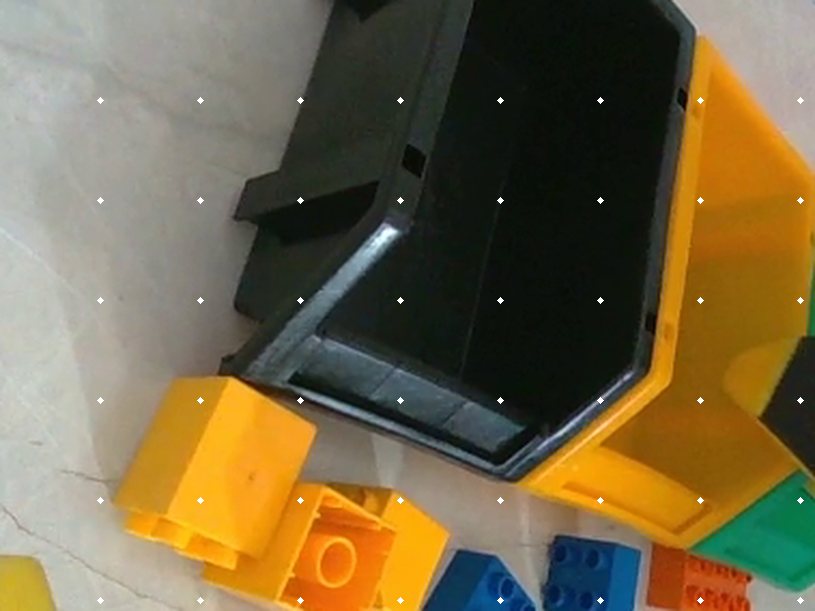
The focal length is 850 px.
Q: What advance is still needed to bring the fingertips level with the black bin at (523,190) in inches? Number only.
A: 10.0
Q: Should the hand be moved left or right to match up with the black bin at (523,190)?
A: right
